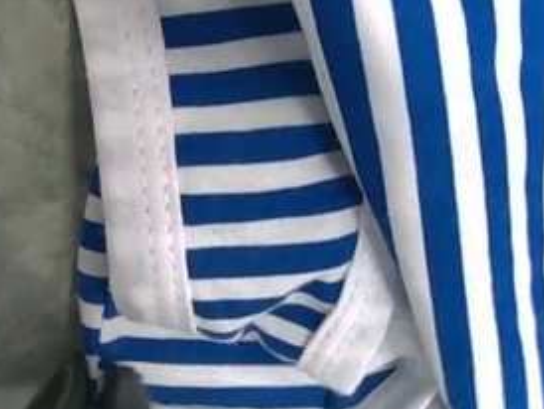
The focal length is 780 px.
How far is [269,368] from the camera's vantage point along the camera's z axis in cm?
15.0

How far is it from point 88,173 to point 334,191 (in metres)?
0.042

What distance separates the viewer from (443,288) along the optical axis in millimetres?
142

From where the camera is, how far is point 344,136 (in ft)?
0.422

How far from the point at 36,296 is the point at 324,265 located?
52 mm

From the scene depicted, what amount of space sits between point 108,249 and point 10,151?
0.024 metres

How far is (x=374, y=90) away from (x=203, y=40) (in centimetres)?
2.8

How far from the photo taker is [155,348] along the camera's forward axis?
5.72 inches

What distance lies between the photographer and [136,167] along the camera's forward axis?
5.09 inches

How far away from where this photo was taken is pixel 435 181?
0.134 metres

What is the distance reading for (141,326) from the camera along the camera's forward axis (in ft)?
0.469

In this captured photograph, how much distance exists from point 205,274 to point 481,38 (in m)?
0.058

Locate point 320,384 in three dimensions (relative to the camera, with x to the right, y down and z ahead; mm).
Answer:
(9, 35, 154)

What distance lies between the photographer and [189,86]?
0.419 ft

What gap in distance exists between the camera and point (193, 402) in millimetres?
150

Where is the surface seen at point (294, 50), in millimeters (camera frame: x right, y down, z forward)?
(3, -24, 129)

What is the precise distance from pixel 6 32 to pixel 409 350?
9.3cm

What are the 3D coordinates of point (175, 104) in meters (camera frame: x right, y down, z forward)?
(-0.016, -0.016, 0.128)
